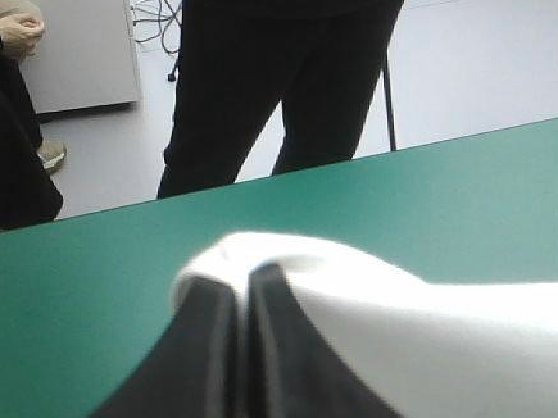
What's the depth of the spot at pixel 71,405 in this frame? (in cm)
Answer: approx. 55.5 centimeters
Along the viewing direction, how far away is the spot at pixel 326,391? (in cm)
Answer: approx. 7.8 centimeters
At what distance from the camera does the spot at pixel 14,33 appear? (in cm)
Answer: approx. 163.5 centimeters
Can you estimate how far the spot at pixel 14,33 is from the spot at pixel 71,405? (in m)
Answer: approx. 1.362 meters
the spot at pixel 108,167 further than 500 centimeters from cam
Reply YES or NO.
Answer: NO
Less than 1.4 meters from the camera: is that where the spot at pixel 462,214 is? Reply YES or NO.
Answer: YES
